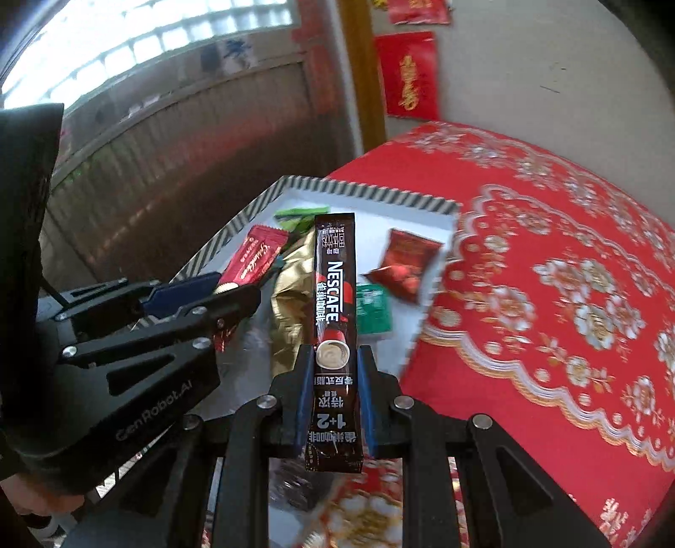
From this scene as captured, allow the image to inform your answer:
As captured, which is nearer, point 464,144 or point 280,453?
point 280,453

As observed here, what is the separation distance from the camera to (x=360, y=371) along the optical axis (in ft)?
0.327

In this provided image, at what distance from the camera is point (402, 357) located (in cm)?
17.3

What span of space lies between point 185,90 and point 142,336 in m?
0.459

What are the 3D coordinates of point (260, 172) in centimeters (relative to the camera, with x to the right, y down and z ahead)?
(-16.3, -24.4, 51.2)

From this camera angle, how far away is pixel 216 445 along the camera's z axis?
2.38 inches

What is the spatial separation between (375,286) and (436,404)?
99 millimetres

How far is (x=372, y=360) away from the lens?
0.339ft

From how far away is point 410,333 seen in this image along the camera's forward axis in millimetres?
184

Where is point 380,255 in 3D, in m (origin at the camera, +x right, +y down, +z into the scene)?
(0.043, -0.027, 0.242)

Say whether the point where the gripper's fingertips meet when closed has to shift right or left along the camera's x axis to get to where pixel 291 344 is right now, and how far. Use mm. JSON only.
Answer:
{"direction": "left", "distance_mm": 30}

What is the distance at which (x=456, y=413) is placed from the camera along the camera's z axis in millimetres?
143

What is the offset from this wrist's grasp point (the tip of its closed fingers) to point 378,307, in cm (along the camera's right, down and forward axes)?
(3.1, -1.9, 5.6)

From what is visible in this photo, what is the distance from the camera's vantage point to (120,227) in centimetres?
33.1

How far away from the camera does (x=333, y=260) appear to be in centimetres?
14.5

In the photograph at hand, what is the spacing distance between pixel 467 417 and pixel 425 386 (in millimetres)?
38

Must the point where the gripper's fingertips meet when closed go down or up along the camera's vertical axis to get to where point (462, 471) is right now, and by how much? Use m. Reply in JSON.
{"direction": "down", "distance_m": 0.019}

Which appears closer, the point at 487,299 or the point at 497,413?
the point at 497,413

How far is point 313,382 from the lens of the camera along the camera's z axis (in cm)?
10.4

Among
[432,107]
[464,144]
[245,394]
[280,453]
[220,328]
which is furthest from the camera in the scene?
[432,107]

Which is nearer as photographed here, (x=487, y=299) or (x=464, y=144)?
(x=487, y=299)

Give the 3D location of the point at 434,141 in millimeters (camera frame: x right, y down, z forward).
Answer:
(196, -280, 429)

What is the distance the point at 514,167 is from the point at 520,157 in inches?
2.80

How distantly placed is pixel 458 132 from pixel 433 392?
55.0cm

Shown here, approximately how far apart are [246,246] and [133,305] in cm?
8.1

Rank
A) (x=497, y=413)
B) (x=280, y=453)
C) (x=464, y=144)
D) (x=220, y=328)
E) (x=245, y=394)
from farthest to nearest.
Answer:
(x=464, y=144)
(x=245, y=394)
(x=497, y=413)
(x=220, y=328)
(x=280, y=453)

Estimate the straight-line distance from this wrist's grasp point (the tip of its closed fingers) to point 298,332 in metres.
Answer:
0.050
